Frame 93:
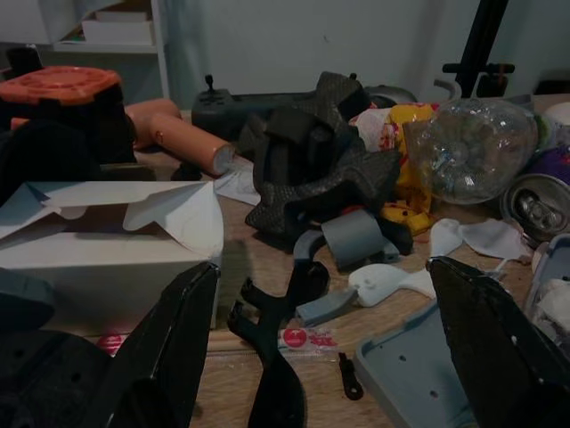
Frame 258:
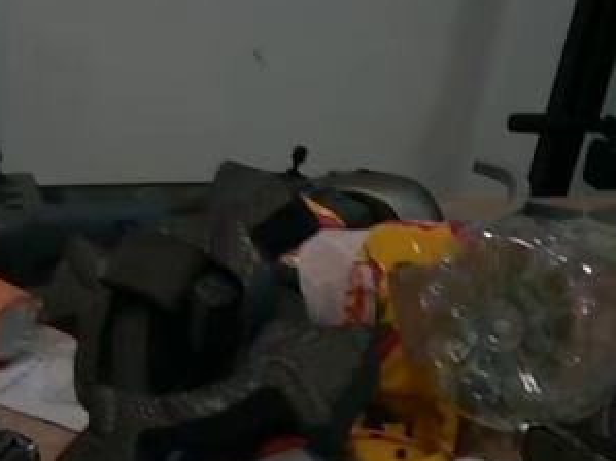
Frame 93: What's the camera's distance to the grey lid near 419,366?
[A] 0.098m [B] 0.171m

[B] 0.171m

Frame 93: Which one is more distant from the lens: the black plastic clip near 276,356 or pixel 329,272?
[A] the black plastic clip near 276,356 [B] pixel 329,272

[B] pixel 329,272

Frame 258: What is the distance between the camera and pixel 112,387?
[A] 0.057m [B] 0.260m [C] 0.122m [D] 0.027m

[B] 0.260m

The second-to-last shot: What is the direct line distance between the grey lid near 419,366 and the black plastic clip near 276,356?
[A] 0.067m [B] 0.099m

[A] 0.067m

